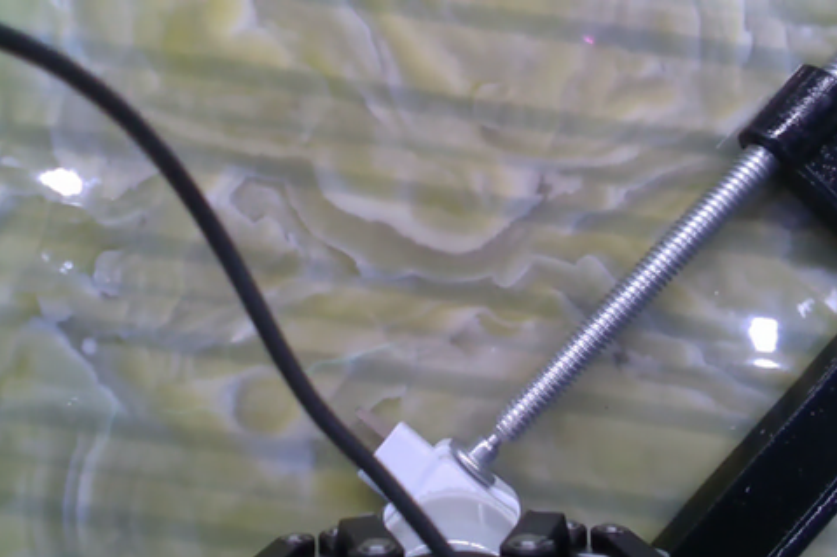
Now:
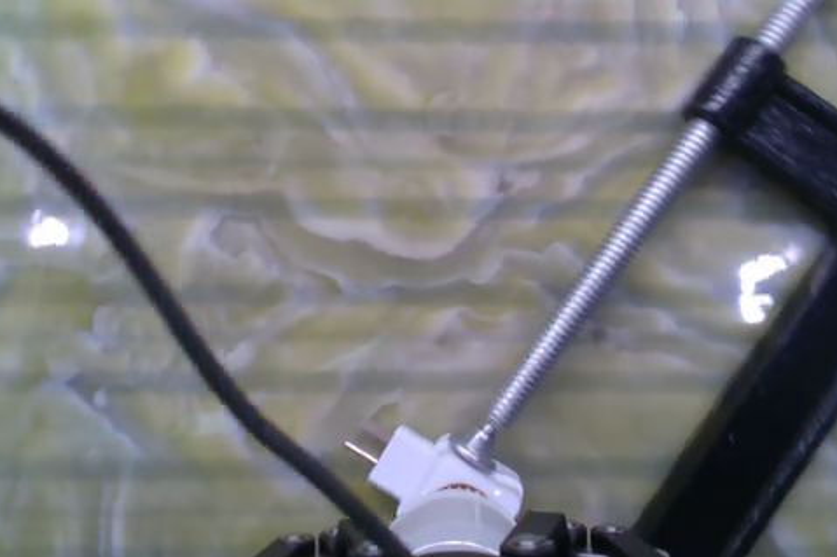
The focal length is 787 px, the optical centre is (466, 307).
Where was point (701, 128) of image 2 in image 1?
[758, 155]
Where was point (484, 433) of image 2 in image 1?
[488, 444]
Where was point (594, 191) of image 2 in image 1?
[636, 207]
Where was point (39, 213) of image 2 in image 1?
[56, 148]
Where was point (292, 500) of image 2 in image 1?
[275, 483]
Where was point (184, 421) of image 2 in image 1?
[174, 384]
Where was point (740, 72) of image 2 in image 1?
[806, 102]
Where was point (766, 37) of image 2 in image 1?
[836, 70]
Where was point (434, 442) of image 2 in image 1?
[433, 445]
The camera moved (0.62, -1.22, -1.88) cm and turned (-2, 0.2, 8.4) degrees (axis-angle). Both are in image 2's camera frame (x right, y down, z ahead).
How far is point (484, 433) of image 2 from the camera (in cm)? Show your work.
Match in image 1: (488, 444)
Lens distortion: small
Without the rotation = (488, 444) rotated by (2, -0.2, -8.4) degrees = (503, 411)
Shift in y = 411 - 433 = -22 px
Pixels from centre = 411 - 307 = 104 px
Depth = (focal length * move down - pixels from centre * move ahead) / shift = (787 * (-1.22) - 104 * (-1.88)) / (-22) = (-960.14 - (-195.52)) / (-22) = -764.62 / (-22) = 34.8 cm
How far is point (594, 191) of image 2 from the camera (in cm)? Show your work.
Match in image 1: (636, 207)
Lens distortion: small
Without the rotation = (636, 207) rotated by (2, -0.2, -8.4) degrees = (616, 155)
Shift in y = 155 - 191 = -36 px
Pixels from centre = 155 - 307 = -152 px
Depth = (focal length * move down - pixels from centre * move ahead) / shift = (787 * (-1.22) - (-152) * (-1.88)) / (-36) = (-960.14 - 285.76) / (-36) = -1245.9 / (-36) = 34.6 cm
